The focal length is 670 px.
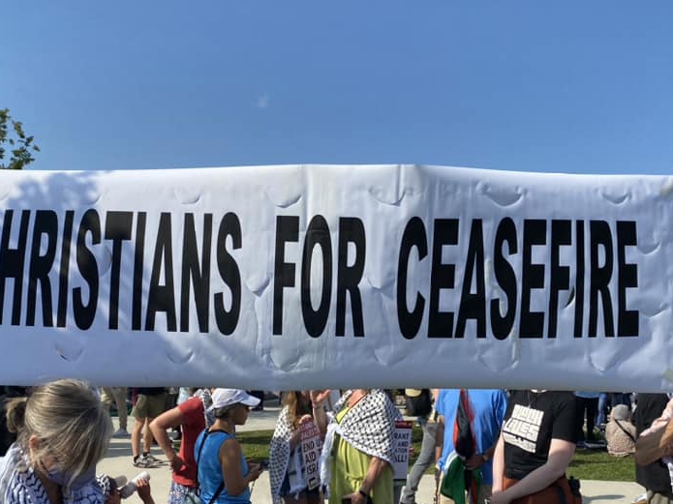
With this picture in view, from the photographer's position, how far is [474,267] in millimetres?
2944

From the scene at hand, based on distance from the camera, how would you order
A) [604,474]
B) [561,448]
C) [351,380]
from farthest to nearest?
[604,474] > [561,448] > [351,380]

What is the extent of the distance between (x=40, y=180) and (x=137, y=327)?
80 cm

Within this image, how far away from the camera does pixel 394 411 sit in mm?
4572

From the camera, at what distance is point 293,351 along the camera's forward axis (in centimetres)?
281

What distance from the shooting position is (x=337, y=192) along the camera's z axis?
291 cm

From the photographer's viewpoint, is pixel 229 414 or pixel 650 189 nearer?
pixel 650 189

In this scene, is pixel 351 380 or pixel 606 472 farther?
pixel 606 472

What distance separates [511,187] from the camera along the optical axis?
118 inches

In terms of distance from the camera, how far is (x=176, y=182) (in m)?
2.95

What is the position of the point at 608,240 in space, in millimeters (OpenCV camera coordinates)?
(1195, -49, 3017)

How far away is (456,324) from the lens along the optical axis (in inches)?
114

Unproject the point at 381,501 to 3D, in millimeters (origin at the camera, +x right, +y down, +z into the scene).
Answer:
(292, 1636, 4333)

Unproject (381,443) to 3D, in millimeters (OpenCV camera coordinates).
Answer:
(294, 1269, 4398)

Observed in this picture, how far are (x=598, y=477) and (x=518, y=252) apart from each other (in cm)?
797

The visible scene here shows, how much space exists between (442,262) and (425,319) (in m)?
0.26

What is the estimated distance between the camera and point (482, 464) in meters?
5.34

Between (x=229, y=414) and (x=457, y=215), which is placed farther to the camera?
(x=229, y=414)

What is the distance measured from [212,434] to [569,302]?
2.41 m

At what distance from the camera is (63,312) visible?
9.24ft

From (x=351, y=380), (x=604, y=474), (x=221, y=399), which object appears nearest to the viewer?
(x=351, y=380)

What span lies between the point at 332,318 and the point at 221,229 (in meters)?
0.62

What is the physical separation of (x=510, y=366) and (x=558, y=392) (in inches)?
31.8
